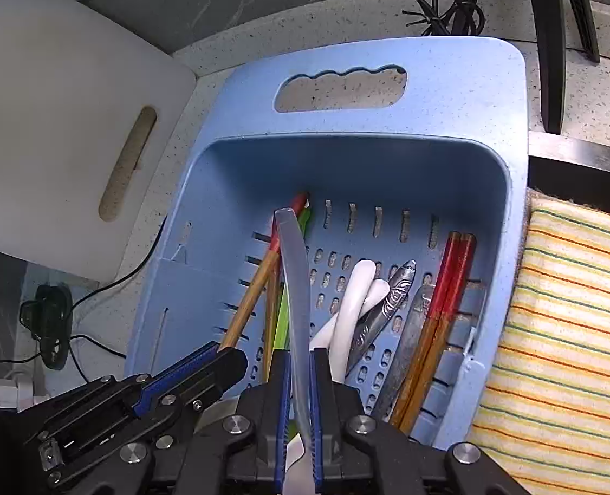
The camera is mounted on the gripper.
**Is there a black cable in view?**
Yes, on the left

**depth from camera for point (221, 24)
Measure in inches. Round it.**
11

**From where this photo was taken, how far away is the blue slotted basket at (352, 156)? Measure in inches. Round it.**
6

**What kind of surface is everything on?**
A pale speckled countertop

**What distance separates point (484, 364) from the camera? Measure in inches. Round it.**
3

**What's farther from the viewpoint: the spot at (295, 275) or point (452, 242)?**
point (452, 242)

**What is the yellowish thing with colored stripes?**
A striped cloth

